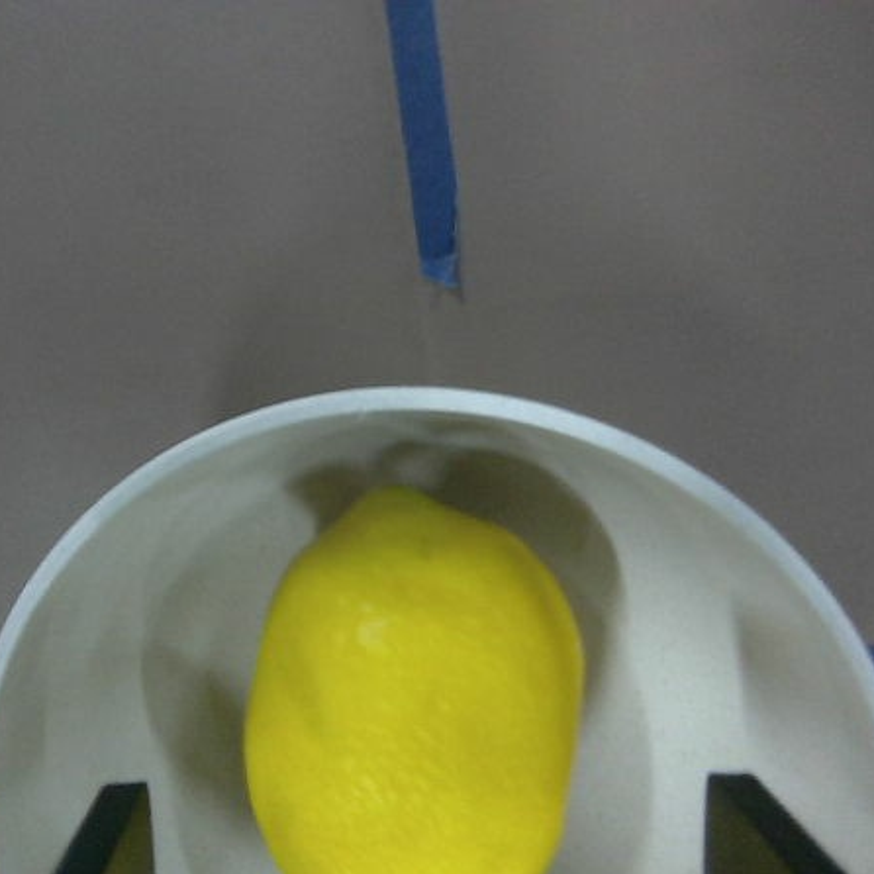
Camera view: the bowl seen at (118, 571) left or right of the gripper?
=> The answer is left.
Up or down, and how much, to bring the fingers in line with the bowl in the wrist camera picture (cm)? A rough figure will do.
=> Shift 4 centimetres up to line up.
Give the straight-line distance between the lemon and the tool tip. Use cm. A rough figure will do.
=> 2 centimetres, roughly.
